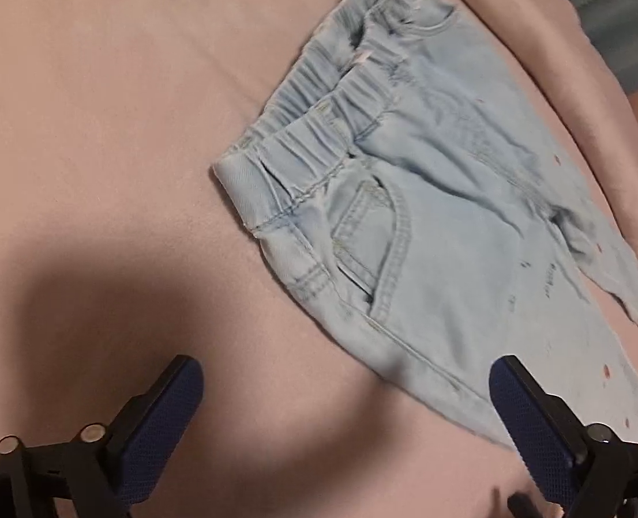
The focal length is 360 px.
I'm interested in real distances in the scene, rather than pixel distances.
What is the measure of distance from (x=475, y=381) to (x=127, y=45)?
0.782 ft

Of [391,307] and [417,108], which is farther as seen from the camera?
[417,108]

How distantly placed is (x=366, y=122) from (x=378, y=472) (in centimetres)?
16.4

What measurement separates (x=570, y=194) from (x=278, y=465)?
1.059ft

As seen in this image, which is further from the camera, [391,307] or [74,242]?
[391,307]

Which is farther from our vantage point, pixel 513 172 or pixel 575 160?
pixel 575 160

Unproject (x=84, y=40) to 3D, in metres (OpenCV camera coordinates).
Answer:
(-0.118, -0.104, 0.121)

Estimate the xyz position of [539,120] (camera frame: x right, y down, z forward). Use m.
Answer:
(0.228, -0.147, 0.302)

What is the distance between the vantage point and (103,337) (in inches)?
4.07

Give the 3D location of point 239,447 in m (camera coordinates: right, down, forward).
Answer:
(-0.030, 0.067, 0.112)

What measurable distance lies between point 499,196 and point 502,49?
36.2cm

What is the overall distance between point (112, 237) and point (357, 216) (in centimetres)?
9.9

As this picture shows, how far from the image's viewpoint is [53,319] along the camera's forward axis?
9.5 centimetres

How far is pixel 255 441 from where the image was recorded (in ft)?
0.379

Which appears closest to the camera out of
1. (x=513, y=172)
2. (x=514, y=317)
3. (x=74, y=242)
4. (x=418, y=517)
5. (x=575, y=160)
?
(x=74, y=242)

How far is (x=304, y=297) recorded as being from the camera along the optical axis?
0.135m

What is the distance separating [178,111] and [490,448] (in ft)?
0.783

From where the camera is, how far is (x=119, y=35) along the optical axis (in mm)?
132

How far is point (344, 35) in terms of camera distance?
17.4 cm

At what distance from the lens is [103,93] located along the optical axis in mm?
123

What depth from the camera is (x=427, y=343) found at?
14.7cm

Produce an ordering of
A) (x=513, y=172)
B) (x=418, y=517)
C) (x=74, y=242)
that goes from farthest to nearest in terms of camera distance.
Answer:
1. (x=513, y=172)
2. (x=418, y=517)
3. (x=74, y=242)

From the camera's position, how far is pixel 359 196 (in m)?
0.153
